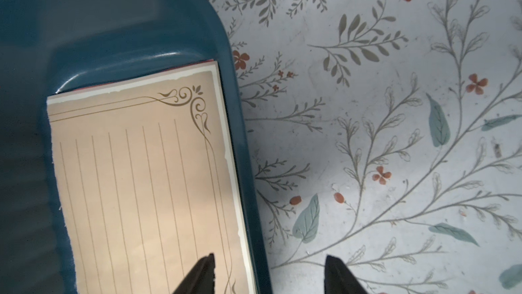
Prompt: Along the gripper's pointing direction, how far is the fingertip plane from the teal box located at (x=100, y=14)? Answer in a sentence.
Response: The remaining forward travel before the fingers are even with the teal box located at (x=100, y=14) is 8.3 cm.

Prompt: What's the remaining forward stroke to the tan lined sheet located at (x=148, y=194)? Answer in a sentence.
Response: The approach-axis offset between the TCP and the tan lined sheet located at (x=148, y=194) is 6.2 cm.

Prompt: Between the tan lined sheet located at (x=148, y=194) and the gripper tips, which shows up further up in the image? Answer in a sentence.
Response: The tan lined sheet located at (x=148, y=194) is further up in the image.

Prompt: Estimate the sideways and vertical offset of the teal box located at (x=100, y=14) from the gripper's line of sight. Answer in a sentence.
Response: The horizontal and vertical correction to target the teal box located at (x=100, y=14) is 10.1 cm to the left and 9.1 cm up.

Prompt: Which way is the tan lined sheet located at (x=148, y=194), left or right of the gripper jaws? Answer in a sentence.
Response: To bring the tool in line with the tan lined sheet located at (x=148, y=194), nudge it left.

